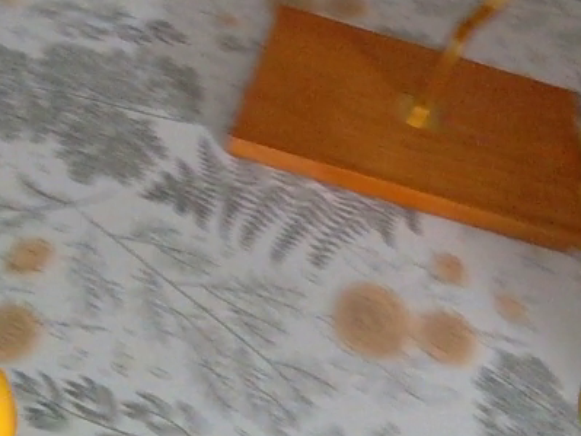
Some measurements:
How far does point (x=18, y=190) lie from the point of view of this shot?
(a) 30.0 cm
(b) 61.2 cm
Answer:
a
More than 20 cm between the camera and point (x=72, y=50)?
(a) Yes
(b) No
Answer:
a
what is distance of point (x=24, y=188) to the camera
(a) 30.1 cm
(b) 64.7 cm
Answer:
a
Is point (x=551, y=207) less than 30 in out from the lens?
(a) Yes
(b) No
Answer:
a
